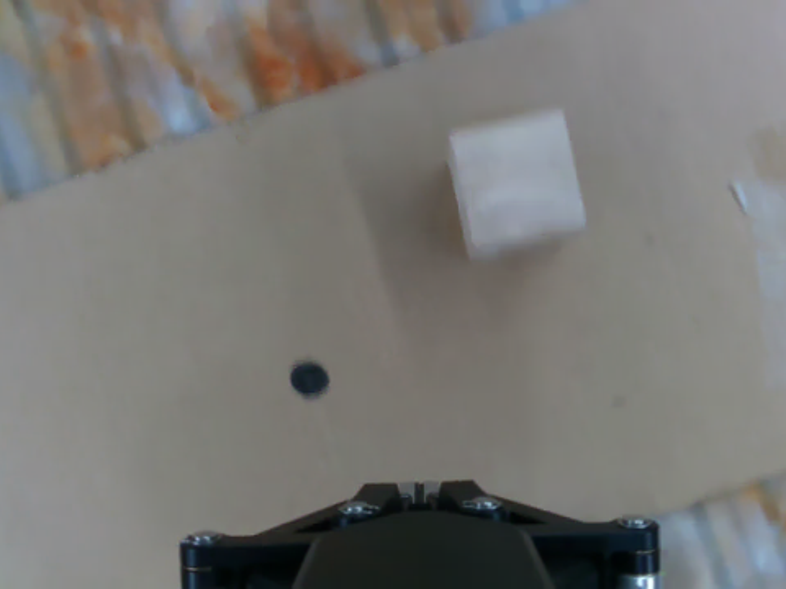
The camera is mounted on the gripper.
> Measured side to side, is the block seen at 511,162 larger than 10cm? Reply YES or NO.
NO
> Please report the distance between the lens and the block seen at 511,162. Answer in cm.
37.5
